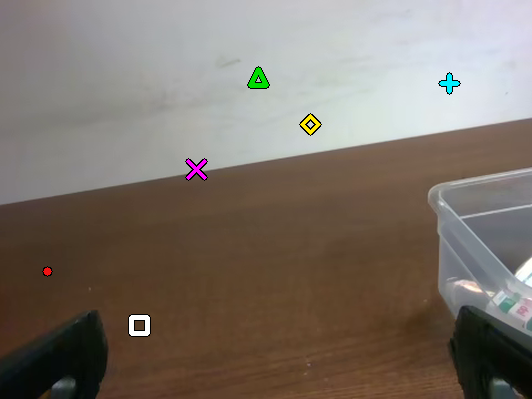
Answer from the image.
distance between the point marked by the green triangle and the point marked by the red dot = 39 cm
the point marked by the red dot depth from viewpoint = 44 cm
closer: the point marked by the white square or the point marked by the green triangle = the point marked by the white square
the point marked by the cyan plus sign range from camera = 57 cm
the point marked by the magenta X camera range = 62 cm
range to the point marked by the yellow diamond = 59 cm
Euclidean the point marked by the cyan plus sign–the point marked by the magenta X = 44 cm
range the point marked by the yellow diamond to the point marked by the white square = 40 cm
